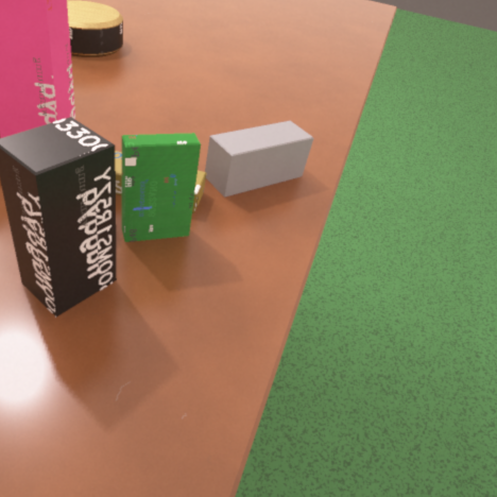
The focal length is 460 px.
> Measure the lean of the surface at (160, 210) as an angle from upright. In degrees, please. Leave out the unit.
0
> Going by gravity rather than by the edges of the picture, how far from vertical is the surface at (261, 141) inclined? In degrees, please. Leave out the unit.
89
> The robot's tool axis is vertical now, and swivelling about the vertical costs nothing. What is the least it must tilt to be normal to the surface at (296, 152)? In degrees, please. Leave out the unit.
90
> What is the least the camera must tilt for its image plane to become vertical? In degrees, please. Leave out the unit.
41
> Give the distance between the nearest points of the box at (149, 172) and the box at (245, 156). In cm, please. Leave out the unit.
4.4
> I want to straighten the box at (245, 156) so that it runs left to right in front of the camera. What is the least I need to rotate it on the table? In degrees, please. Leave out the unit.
36
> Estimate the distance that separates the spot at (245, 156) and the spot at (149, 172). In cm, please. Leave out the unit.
8.8
